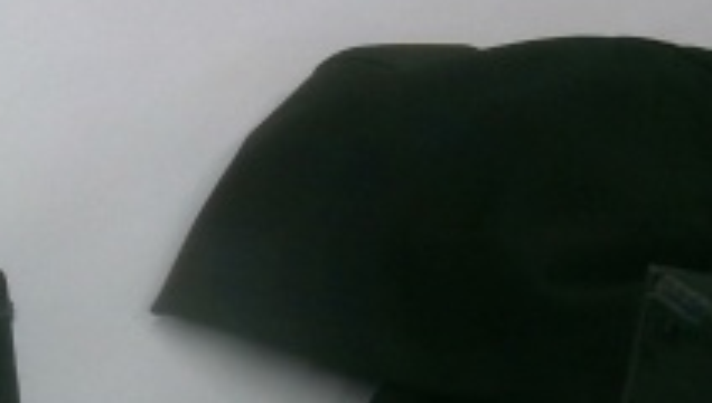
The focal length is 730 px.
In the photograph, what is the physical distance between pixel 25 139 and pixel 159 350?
96 millimetres

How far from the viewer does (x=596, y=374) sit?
18.9 centimetres

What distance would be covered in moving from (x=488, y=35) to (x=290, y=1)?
0.278 feet

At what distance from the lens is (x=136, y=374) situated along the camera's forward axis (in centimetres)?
18.8

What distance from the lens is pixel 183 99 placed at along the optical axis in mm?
265

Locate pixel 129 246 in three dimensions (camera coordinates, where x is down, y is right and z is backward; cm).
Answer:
(1.4, -6.9, -21.6)

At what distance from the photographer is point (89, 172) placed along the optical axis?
0.763 feet

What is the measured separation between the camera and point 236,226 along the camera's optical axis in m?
0.22

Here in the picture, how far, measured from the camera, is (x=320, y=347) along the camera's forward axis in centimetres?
20.2

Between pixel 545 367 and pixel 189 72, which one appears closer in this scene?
pixel 545 367

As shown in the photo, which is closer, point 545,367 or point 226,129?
point 545,367

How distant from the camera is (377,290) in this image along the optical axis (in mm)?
208

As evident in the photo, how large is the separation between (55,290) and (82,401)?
37mm

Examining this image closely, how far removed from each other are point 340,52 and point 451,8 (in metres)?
0.07

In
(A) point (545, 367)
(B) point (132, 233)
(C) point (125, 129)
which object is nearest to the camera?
(A) point (545, 367)

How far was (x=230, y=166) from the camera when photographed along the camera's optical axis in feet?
0.78

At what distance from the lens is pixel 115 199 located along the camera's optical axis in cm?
22.7

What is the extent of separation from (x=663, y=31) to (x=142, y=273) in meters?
0.26

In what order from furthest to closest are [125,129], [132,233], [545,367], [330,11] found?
[330,11]
[125,129]
[132,233]
[545,367]

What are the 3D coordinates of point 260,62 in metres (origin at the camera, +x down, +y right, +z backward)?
(-0.054, -0.038, -0.287)

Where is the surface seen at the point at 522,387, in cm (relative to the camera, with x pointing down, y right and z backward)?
(4.7, 4.1, -18.9)

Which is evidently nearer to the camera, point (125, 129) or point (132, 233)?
point (132, 233)

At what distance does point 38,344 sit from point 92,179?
6.4 centimetres
